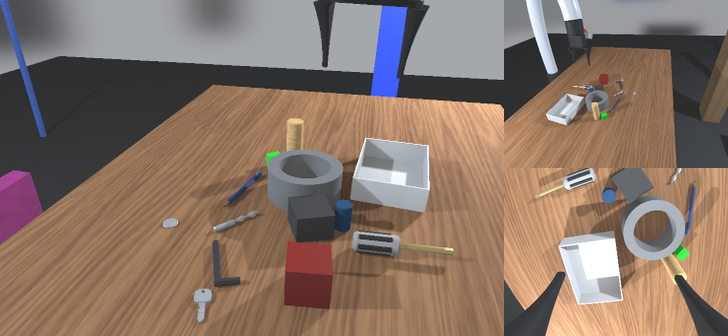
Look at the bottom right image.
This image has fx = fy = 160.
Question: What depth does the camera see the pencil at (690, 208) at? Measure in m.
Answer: 0.288 m

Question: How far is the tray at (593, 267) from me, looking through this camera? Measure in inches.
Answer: 13.5 in

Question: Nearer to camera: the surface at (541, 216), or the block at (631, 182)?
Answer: the block at (631, 182)

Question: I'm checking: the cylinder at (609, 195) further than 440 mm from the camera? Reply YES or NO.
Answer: NO

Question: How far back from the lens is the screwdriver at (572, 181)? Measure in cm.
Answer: 23.8 cm

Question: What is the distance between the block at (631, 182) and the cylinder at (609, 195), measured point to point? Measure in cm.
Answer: 4.2 cm

